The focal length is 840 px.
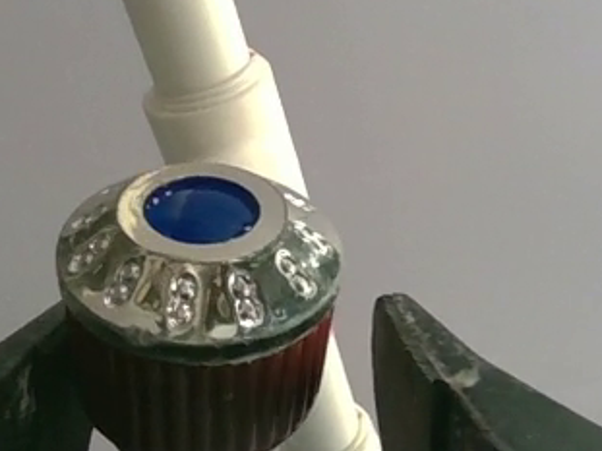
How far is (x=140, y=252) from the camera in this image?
105 millimetres

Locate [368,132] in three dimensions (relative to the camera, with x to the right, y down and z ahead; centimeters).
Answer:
(4.9, -6.9, 62.3)

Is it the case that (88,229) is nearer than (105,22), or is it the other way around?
(88,229)

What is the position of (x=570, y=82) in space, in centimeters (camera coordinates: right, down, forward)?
(19.5, -10.4, 61.2)

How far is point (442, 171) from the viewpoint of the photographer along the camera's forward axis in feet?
2.078

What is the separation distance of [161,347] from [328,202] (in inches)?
21.44

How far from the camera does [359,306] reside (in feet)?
2.195

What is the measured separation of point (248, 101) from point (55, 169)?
1.523 ft

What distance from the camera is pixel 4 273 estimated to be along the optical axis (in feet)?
2.158

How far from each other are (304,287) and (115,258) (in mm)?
24

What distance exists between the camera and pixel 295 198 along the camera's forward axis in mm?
118

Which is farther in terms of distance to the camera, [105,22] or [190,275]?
[105,22]

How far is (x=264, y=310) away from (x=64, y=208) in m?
0.569

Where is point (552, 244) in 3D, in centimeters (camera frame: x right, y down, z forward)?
(19.4, 1.5, 65.4)

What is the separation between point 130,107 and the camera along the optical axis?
2.036ft

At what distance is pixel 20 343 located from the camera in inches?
4.46

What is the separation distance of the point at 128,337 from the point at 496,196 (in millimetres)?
567

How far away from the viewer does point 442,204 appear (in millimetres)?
642

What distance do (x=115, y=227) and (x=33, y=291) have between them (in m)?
0.591

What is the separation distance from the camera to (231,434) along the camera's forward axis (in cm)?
10.9
